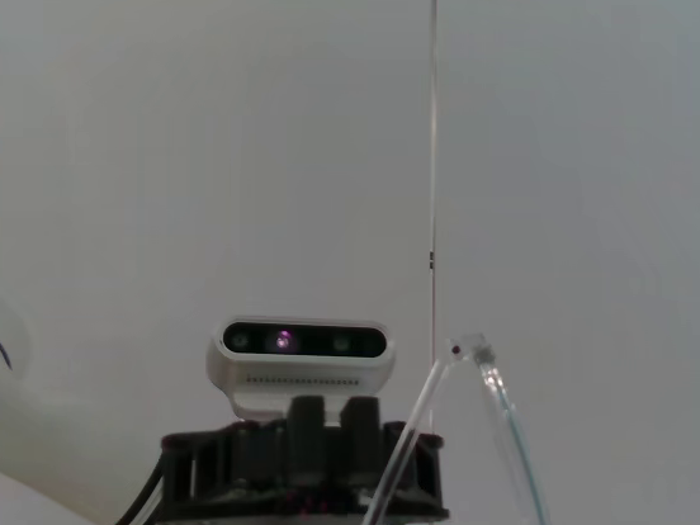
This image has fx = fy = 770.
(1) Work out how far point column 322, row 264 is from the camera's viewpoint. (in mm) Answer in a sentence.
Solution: Point column 322, row 264 is at a depth of 674 mm.
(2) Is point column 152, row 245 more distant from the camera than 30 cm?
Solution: yes
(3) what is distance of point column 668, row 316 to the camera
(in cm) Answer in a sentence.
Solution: Relative to the camera, point column 668, row 316 sits at a depth of 67 cm.
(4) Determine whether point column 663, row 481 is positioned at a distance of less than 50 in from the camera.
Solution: yes
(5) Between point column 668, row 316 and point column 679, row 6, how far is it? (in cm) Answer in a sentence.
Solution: Taking depth into account, point column 679, row 6 and point column 668, row 316 are 27 cm apart.
